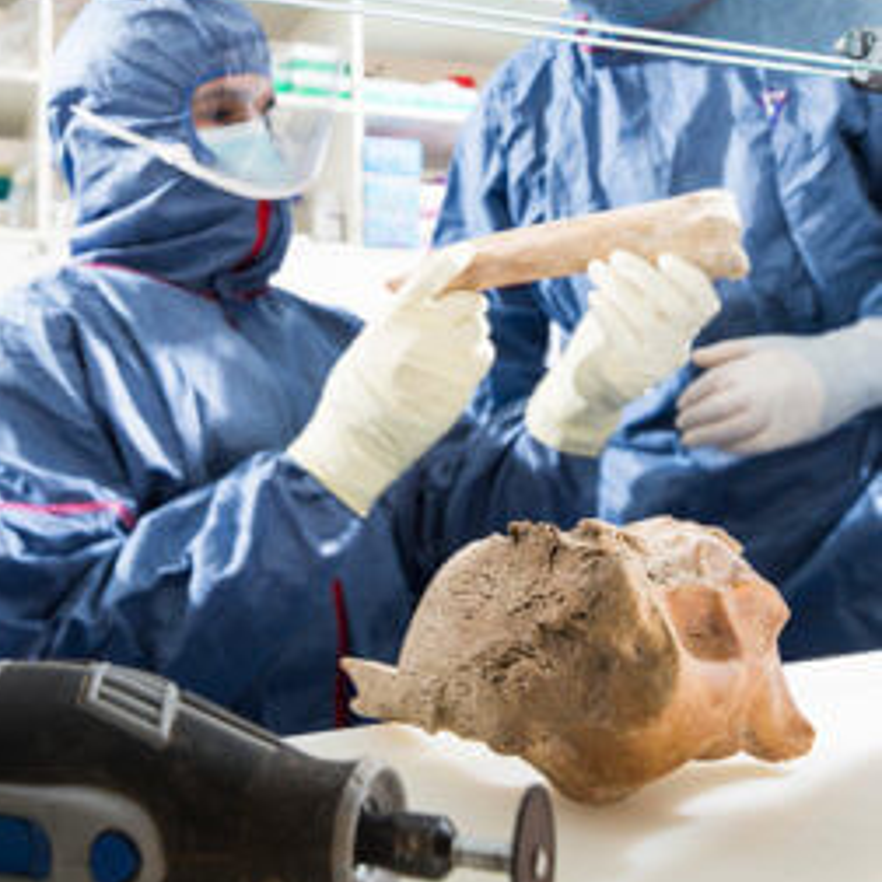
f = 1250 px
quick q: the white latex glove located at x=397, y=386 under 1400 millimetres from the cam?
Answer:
yes
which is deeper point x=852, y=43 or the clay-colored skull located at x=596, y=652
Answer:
Probably point x=852, y=43.
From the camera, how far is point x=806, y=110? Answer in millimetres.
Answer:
About 755 millimetres.
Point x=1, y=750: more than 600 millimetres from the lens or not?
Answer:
no
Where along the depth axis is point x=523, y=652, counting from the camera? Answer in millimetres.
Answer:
481 millimetres, roughly.
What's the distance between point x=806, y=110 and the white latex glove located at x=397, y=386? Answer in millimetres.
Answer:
301 millimetres or so.
